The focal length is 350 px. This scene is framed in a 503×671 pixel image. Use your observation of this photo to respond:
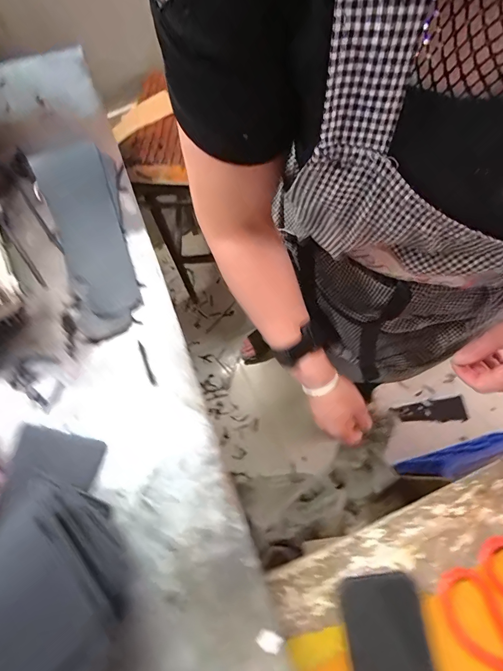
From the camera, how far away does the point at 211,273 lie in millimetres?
1248

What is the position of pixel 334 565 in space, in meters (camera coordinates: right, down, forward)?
(0.088, 0.244, 0.371)

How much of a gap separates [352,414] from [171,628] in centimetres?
27.1

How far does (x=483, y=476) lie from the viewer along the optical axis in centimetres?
40.5

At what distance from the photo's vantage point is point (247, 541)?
1.029 ft

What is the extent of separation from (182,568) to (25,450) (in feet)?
0.625

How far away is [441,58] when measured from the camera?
0.160 m

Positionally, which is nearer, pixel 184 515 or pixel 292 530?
pixel 184 515

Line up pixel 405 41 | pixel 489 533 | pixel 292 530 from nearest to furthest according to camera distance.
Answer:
pixel 405 41, pixel 489 533, pixel 292 530

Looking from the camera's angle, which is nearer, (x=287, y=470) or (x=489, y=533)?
(x=489, y=533)

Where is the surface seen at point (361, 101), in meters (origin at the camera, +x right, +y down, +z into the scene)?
(0.054, -0.115, 0.171)

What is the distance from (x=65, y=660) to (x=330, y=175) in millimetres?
356

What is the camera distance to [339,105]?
175mm

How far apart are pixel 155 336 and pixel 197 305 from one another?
842mm

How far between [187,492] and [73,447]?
12.4cm

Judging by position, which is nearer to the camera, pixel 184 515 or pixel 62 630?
pixel 62 630

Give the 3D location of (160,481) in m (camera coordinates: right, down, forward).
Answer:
(-0.088, 0.142, 0.338)

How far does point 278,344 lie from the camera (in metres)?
0.382

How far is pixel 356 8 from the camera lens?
147 millimetres

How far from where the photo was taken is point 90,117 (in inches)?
20.14

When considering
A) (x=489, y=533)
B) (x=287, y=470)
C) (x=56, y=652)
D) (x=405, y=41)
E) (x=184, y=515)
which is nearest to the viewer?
(x=405, y=41)

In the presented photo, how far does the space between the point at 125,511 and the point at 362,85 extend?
368mm

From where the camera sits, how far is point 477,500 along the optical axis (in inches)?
14.78
